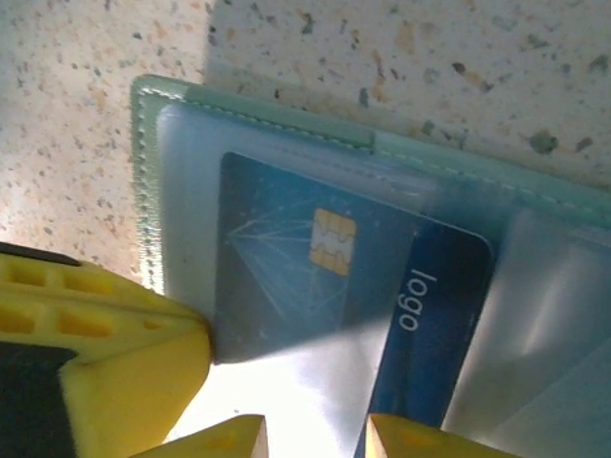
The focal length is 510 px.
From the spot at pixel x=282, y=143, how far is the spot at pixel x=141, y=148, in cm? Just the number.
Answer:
4.6
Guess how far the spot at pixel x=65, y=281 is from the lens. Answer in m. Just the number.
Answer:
0.113
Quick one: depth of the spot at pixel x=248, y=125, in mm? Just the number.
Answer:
97
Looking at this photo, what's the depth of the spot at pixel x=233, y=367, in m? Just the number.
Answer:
0.115
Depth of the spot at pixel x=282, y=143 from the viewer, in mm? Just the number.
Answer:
92
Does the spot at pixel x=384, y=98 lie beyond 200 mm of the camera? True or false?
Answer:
false
